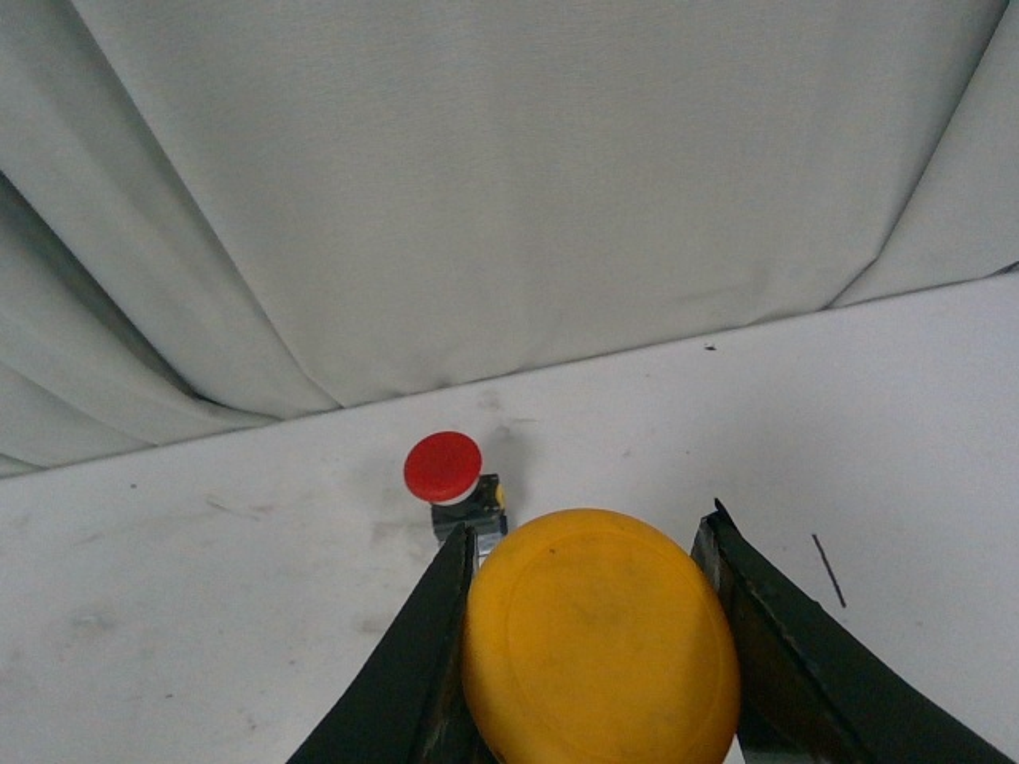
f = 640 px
Edge to edge, the red button at (443,462) spans 4 centimetres.
The yellow button at (599,653) and the red button at (443,462) sit about 23 centimetres from each other.
Checking the red button at (443,462) against the yellow button at (599,653), the farther from the camera turns out to be the red button.
